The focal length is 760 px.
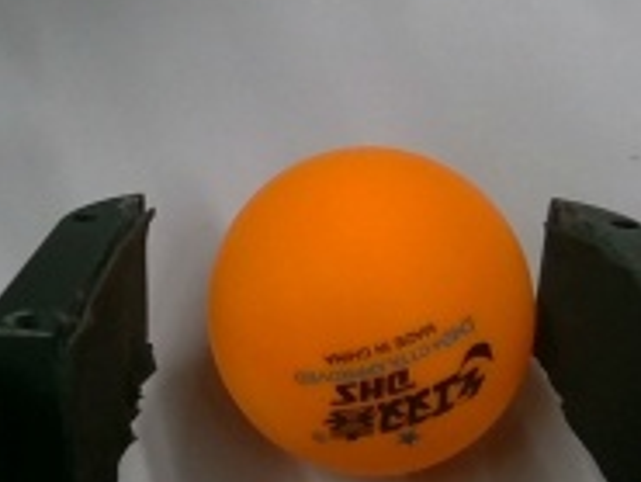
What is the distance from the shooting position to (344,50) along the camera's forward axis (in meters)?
0.143

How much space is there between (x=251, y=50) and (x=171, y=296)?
0.170ft

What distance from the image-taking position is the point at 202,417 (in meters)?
0.112

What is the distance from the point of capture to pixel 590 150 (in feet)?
0.437

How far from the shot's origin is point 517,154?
133 mm

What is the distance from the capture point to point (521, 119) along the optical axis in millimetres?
136

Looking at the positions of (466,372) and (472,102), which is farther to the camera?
(472,102)

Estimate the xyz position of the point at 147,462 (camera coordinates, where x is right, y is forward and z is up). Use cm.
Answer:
(-2.5, 10.9, -3.2)

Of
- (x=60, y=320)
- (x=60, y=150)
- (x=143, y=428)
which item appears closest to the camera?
(x=60, y=320)

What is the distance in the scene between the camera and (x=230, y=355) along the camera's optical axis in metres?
0.087

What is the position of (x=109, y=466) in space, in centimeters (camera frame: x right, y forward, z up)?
(-2.1, 7.6, -2.3)

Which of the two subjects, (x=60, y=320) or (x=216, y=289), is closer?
(x=60, y=320)

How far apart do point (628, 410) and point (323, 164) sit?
0.137 feet

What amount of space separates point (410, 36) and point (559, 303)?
73mm

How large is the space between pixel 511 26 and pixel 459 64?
1.4 centimetres

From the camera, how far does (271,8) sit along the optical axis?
147 millimetres

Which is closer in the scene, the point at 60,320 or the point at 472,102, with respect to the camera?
the point at 60,320

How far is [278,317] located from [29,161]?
2.85 inches

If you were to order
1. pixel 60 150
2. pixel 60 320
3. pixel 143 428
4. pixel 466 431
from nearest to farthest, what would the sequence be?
pixel 60 320 → pixel 466 431 → pixel 143 428 → pixel 60 150

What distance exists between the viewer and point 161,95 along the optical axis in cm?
13.8

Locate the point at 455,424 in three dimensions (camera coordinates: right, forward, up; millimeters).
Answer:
(14, 83, -20)

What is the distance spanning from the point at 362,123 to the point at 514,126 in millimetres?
27

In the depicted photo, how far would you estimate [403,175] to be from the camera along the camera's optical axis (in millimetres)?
87
